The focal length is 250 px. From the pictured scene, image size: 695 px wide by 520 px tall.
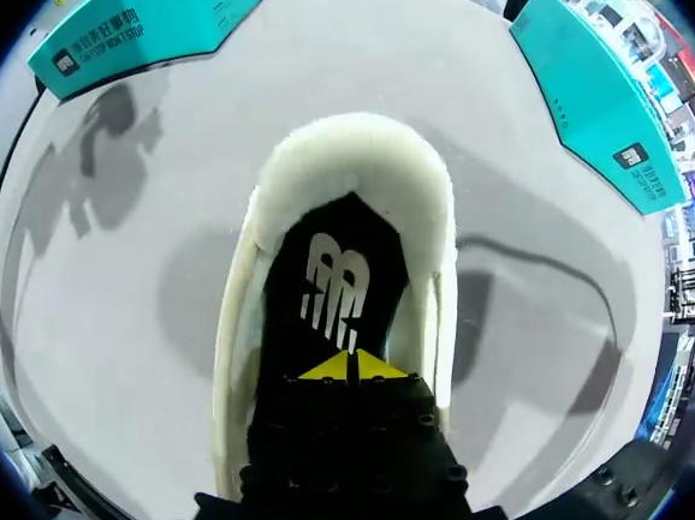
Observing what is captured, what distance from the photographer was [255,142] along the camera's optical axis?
165mm

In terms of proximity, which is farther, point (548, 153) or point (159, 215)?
point (548, 153)

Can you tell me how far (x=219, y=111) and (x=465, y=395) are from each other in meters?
0.30

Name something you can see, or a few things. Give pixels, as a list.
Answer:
- black insole (348, 223)

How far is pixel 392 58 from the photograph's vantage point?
19.2cm

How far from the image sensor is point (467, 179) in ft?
0.59

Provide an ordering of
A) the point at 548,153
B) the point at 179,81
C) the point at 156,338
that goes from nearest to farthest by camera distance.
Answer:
the point at 156,338
the point at 179,81
the point at 548,153

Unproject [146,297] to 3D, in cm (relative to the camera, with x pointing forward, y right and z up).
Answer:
(14.1, -14.6, -2.7)

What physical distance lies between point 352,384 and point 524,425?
222mm

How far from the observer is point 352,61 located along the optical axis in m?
0.18

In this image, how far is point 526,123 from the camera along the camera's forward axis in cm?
20.3

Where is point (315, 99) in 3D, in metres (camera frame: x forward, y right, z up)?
(0.175, -0.026, 0.129)

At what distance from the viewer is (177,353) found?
0.14 m

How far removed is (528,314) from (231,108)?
0.30m

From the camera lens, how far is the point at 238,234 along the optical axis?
0.511 ft

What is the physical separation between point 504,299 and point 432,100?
7.20 inches

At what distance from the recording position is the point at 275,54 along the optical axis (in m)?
0.18

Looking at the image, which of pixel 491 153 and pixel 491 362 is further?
pixel 491 153
